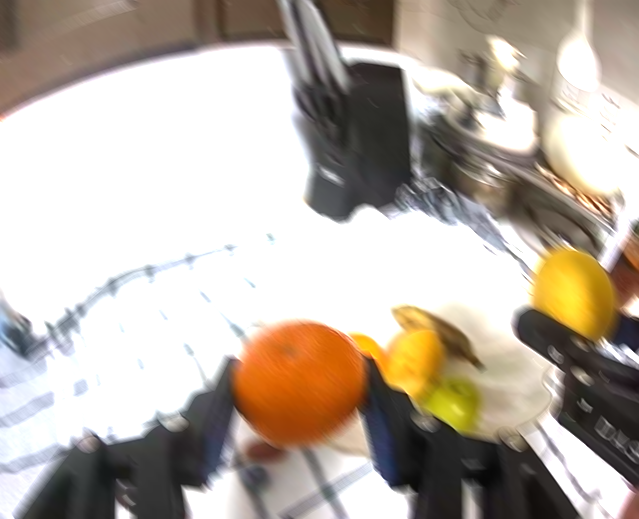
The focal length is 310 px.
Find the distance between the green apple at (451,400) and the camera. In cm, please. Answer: 19.5 cm.
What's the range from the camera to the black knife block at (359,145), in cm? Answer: 36.7 cm.
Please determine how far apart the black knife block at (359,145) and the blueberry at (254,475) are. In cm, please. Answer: 36.8 cm.
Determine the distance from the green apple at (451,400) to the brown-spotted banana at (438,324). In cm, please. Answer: 8.7 cm.
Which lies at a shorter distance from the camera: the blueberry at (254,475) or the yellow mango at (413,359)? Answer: The blueberry.
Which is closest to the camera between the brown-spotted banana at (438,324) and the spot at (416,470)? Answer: The spot at (416,470).
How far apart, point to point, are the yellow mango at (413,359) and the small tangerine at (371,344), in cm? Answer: 3.8 cm.
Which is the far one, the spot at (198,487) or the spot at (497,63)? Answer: The spot at (497,63).
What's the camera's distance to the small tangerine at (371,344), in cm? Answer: 24.4 cm.
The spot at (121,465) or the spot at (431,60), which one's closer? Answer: The spot at (121,465).
